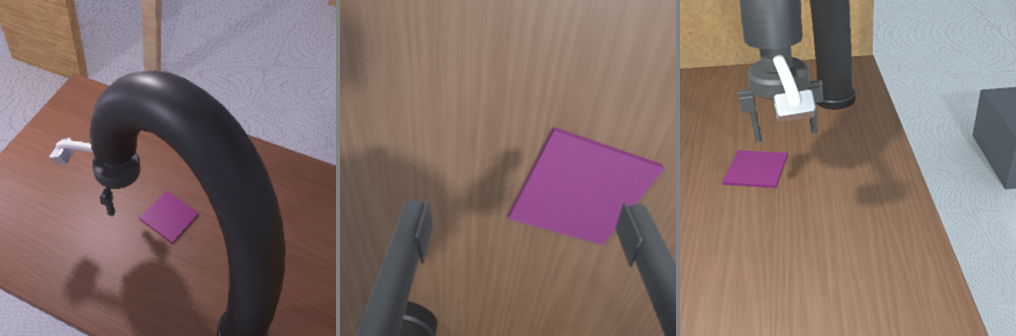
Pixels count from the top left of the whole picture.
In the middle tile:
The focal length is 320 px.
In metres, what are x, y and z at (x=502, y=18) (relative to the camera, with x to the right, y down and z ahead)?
(-0.003, -0.091, 0.199)

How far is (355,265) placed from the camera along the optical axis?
1.104 ft

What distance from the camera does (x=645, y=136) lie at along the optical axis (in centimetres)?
24.6

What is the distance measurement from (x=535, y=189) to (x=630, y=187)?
77mm

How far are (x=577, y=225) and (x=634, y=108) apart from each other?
0.114 m

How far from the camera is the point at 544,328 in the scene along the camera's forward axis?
1.323 feet

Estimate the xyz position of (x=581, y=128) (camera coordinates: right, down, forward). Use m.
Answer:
(0.055, -0.029, 0.242)

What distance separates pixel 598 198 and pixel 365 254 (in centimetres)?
23.5

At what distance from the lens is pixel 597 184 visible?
0.867 ft

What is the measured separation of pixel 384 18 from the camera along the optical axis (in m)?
0.198

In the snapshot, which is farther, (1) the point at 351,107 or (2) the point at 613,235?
(2) the point at 613,235

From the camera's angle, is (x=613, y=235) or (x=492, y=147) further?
(x=613, y=235)

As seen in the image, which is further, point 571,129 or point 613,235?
point 613,235

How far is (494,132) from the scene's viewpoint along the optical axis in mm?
244

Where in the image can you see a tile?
(581,187)

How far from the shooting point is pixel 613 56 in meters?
0.211

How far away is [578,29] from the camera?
0.202m

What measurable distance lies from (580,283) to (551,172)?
0.521ft
